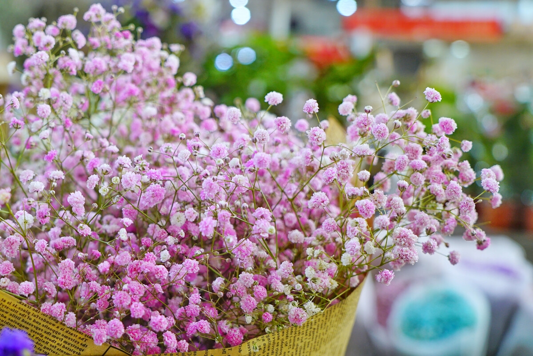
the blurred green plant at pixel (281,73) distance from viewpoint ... 1.81 meters
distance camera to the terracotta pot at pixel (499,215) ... 1.93 meters
